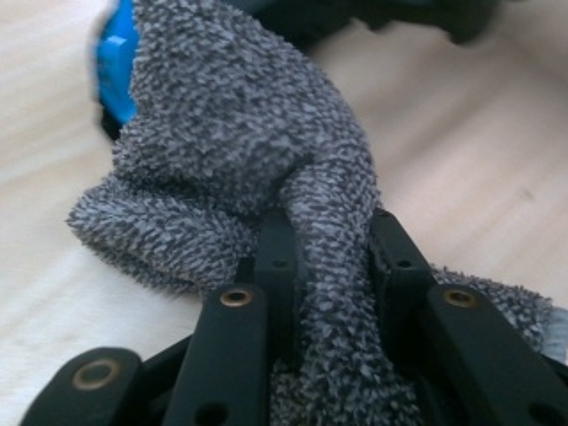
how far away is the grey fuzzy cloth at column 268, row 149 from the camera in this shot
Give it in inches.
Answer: Its depth is about 3.5 inches.
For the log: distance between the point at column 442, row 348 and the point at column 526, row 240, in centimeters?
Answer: Approximately 10.7 centimeters.
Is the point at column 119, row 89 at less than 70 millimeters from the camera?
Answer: No.
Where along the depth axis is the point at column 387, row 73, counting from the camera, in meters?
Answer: Its depth is about 0.161 meters.
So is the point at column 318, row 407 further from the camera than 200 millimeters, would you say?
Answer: No.
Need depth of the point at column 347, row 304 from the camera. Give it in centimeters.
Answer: The depth is 7.7 centimeters.
